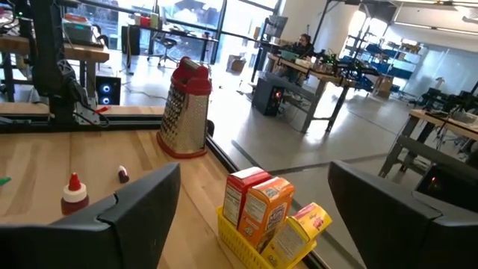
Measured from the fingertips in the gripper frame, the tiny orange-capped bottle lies 0.24m left, 0.15m down and 0.19m forward.
